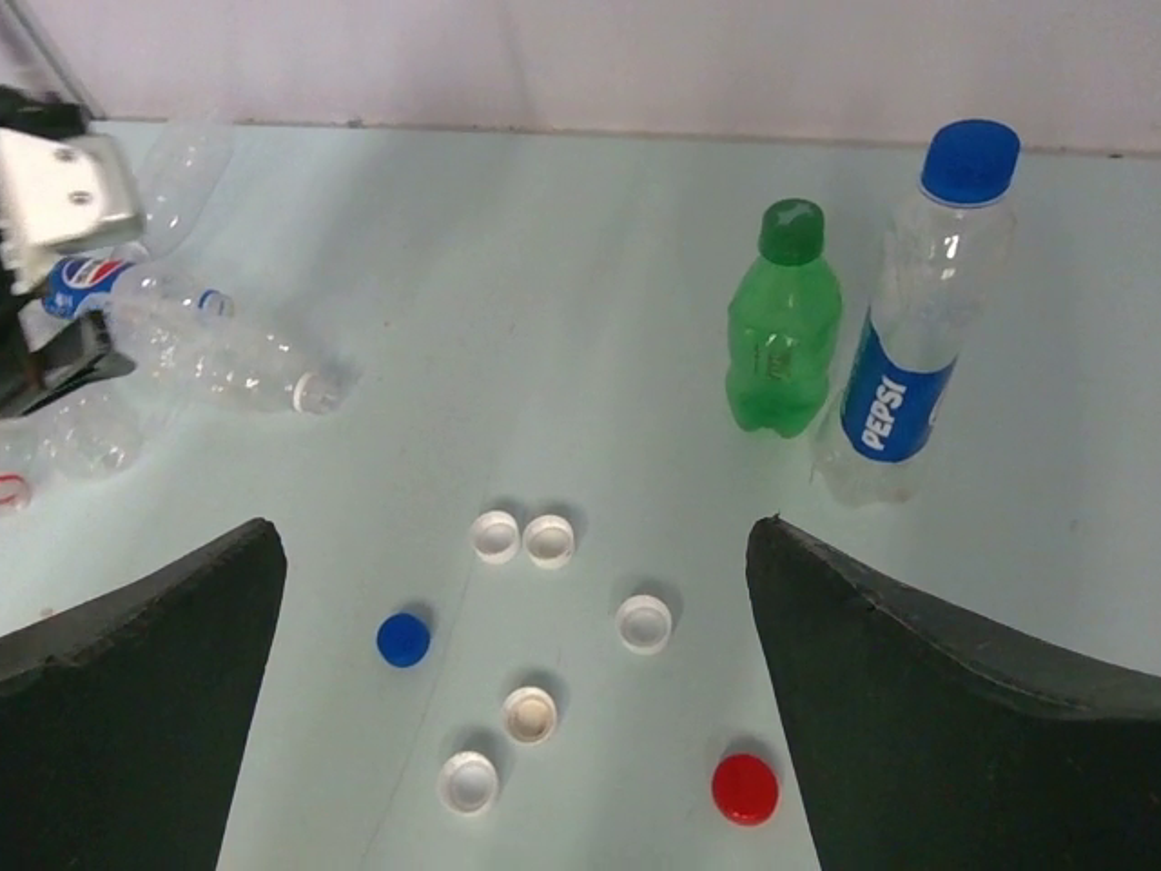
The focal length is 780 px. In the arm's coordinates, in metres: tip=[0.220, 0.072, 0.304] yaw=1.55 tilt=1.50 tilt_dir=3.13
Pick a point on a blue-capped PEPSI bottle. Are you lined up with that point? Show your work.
Blue-capped PEPSI bottle: at (920, 309)
Spot straight below the gripper: (643, 809)
Offset right in the picture ~ 0.144 m
Offset up in the picture ~ 0.156 m
Picture right, in the arm's axes = (cos(yaw), sin(yaw)) = (cos(1.55), sin(1.55)) = (0.021, 1.000)
Picture up, in the arm's axes = (-sin(yaw), cos(yaw)) = (-1.000, 0.021)
Move = offset right * picture right + offset up * picture up = 0.144 * (0.021, 1.000) + 0.156 * (-1.000, 0.021) = (-0.153, 0.147) m
Target = tip + move = (0.220, 0.072) + (-0.153, 0.147) = (0.067, 0.219) m
Distance to move = sqrt((-0.153)**2 + 0.147**2) = 0.212 m
Lined up (within 0.02 m)? 0.212 >= 0.02, so no
